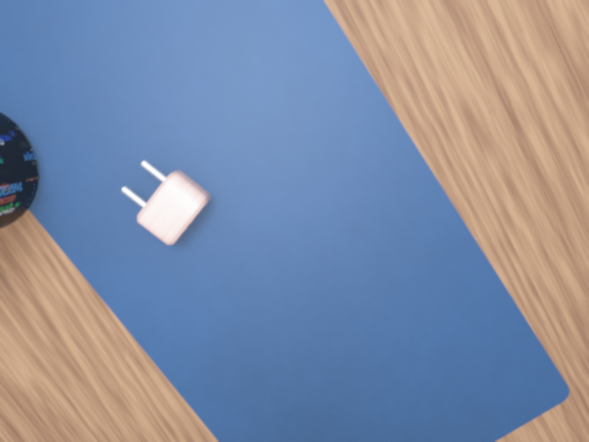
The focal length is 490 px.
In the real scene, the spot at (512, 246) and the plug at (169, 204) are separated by 206 mm, point to point.
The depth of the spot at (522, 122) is 286 mm.
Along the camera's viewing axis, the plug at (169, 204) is 271 mm out.
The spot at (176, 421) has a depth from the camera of 324 mm.
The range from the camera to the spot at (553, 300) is 308 mm.
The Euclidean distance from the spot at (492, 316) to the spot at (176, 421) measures 216 mm.
